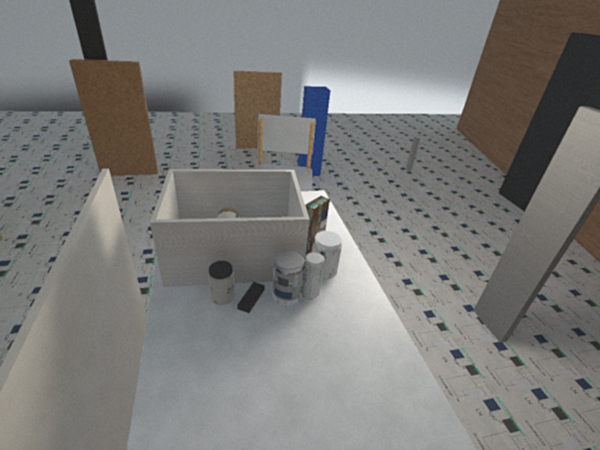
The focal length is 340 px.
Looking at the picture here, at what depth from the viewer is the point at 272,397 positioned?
0.734 meters

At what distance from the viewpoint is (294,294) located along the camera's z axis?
92.4 cm

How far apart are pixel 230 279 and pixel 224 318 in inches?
4.03

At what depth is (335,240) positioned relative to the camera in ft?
3.278

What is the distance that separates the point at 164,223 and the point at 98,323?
452mm

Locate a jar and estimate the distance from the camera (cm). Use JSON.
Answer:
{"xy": [329, 250], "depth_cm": 98.3}

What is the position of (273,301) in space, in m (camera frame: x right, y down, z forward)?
(-0.074, 0.212, 0.959)

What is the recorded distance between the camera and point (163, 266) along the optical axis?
93.1 centimetres

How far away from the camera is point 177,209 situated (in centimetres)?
115.1

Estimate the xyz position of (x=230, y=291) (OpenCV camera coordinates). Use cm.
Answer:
(-18.5, 17.5, 91.3)

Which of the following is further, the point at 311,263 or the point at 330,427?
the point at 311,263

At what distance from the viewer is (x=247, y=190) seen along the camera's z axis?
116.2 centimetres

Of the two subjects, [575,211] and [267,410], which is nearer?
[267,410]

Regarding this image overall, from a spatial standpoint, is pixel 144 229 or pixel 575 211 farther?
pixel 144 229

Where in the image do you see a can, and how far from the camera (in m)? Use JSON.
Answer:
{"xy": [312, 275], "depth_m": 0.918}

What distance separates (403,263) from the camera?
256.6 centimetres

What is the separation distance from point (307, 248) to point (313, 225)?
93 mm

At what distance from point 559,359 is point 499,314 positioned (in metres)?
0.399

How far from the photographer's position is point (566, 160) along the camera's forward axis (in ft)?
5.141
